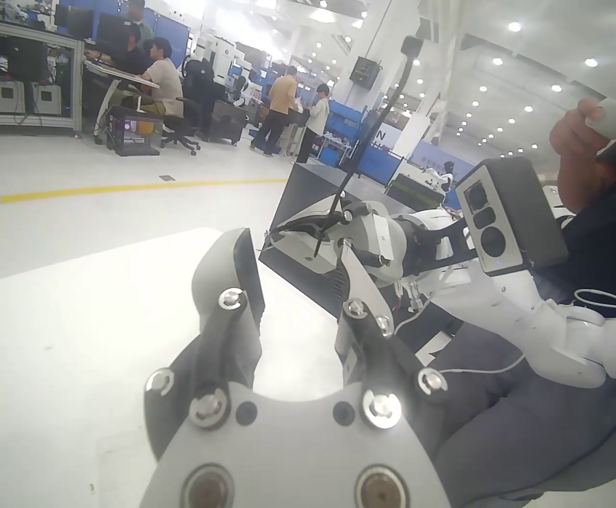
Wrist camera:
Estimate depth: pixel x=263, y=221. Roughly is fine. 253 centimeters
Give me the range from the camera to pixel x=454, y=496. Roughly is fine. 48 centimeters
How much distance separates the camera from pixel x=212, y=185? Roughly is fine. 274 centimeters
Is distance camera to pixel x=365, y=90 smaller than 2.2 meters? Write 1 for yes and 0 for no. 0
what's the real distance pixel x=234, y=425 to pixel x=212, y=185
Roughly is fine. 300 centimeters
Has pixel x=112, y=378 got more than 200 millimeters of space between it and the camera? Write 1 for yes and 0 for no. 1
